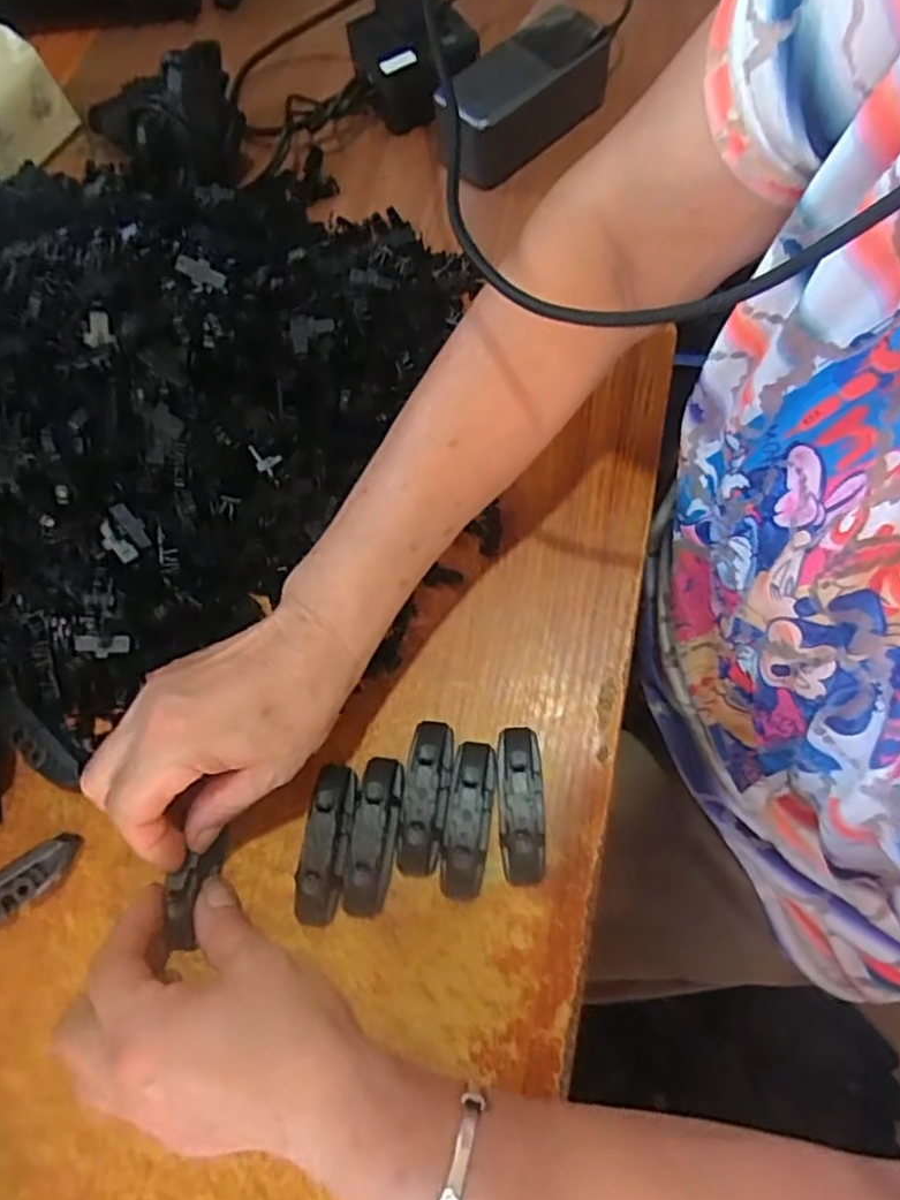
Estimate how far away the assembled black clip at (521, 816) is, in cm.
36.2
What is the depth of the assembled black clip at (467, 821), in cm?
36.0
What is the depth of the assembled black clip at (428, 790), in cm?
36.4
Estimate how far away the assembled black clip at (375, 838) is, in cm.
35.9
